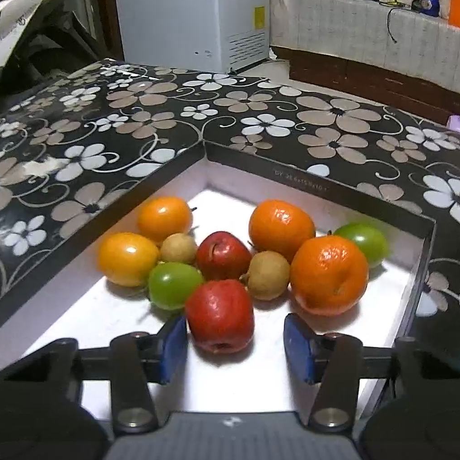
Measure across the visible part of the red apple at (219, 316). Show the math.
Actual span ≈ 3.5 cm
Endpoints: (216, 281), (223, 353)
Span in the image = √((223 - 216)² + (353 - 281)²) = 72 px
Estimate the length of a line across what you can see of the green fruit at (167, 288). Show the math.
Actual span ≈ 2.8 cm
Endpoints: (154, 304), (187, 264)
Span in the image = √((187 - 154)² + (304 - 264)²) = 52 px
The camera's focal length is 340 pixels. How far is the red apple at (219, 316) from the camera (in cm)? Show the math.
Depth = focal length × actual span / span in the image = 340 × 3.5 / 72 = 16.5 cm
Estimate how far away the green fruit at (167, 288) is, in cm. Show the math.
Depth = focal length × actual span / span in the image = 340 × 2.8 / 52 = 18.3 cm
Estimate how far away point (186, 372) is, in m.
0.160
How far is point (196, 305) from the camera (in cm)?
15.5
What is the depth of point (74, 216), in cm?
25.4
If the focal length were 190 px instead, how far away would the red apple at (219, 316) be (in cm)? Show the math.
Depth = focal length × actual span / span in the image = 190 × 3.5 / 72 = 9.2 cm
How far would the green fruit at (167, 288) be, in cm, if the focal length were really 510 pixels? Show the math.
Depth = focal length × actual span / span in the image = 510 × 2.8 / 52 = 27.5 cm
